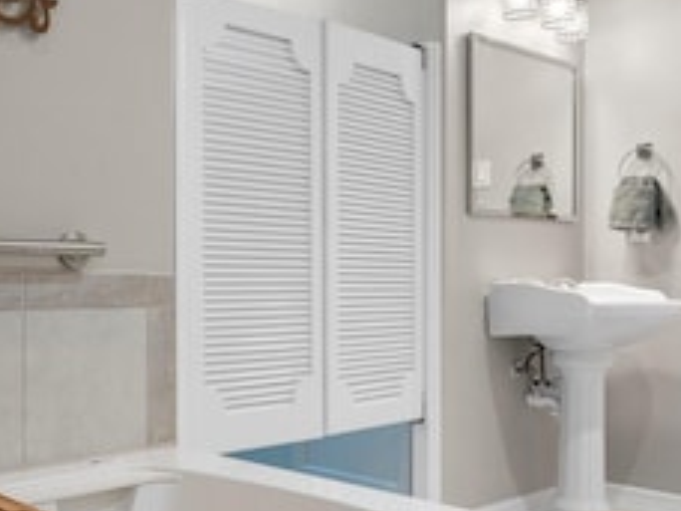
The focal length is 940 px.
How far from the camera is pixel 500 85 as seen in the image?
11.0 feet

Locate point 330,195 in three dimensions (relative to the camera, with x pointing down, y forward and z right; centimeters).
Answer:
(-17, 270, -4)

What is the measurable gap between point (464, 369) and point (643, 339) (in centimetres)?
68

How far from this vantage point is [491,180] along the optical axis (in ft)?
10.9

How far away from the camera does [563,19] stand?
11.5ft

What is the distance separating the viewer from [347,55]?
279cm

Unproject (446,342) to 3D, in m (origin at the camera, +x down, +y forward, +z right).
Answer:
(0.28, 3.12, 0.32)

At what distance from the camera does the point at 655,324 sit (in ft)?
10.5

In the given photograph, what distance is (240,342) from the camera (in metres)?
2.43

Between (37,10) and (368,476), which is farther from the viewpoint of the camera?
(368,476)

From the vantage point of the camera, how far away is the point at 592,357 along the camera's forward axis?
10.7 ft

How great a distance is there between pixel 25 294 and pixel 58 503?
1.42 ft

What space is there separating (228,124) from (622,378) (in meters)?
2.02

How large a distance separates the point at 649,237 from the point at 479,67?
0.97 meters

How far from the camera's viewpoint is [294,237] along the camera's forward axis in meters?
2.60

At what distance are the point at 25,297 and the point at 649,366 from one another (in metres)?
2.55

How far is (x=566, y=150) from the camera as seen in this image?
3.69 m

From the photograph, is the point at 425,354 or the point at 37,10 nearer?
the point at 37,10

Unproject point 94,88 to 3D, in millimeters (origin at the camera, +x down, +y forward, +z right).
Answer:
(-366, 2016, -542)

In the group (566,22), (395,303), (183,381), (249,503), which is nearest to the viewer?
(249,503)

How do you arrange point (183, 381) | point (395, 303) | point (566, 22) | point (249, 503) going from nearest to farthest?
point (249, 503)
point (183, 381)
point (395, 303)
point (566, 22)

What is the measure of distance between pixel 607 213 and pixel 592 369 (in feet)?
2.39

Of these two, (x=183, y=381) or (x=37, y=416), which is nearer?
(x=37, y=416)
